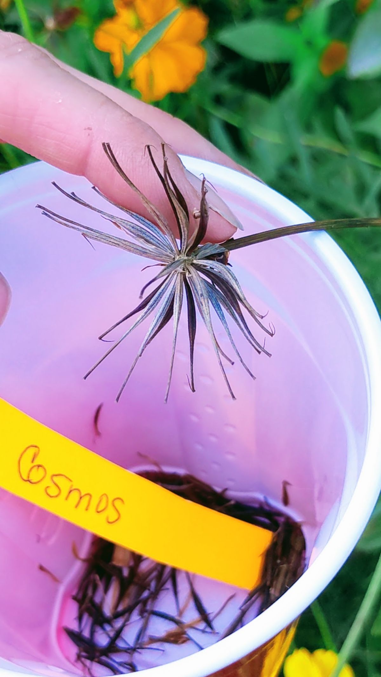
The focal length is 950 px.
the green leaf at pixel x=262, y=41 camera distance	18 inches
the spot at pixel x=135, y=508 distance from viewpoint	15 inches
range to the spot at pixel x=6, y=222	15 inches
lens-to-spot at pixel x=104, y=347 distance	17 inches
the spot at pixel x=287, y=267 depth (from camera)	14 inches
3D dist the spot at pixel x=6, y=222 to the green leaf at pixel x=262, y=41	7 inches
